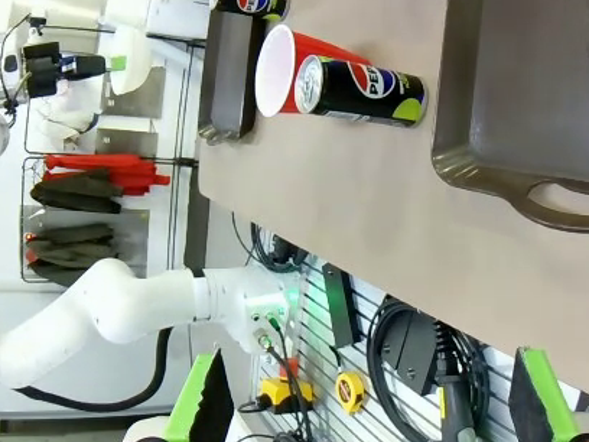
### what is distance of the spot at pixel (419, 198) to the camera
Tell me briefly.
48.5 centimeters or so.

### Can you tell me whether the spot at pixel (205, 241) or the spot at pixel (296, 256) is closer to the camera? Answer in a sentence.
The spot at pixel (296, 256) is closest.

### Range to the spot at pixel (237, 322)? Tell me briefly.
103.6 centimeters.

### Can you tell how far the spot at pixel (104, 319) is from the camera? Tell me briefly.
Maybe 91.0 centimeters.

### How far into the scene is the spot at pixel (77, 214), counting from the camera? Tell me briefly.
Around 405.0 centimeters.

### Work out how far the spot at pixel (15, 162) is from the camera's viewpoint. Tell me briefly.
382.3 centimeters or so.

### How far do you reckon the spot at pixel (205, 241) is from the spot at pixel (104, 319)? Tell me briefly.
367.5 centimeters

